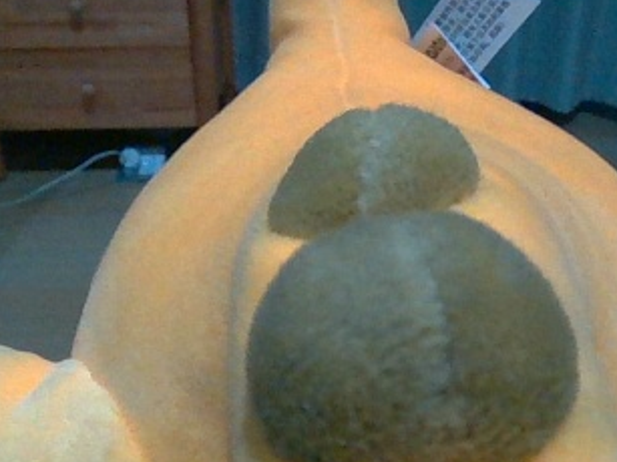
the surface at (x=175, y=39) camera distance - 138.4 centimetres
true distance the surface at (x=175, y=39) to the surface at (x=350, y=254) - 137.7 centimetres
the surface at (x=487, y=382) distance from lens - 5.9 centimetres
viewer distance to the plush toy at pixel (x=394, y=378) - 5.9 centimetres
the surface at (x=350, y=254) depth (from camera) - 6.4 centimetres
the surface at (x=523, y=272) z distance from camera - 6.5 centimetres
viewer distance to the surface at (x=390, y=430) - 5.9 centimetres
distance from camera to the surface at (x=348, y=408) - 5.9 centimetres
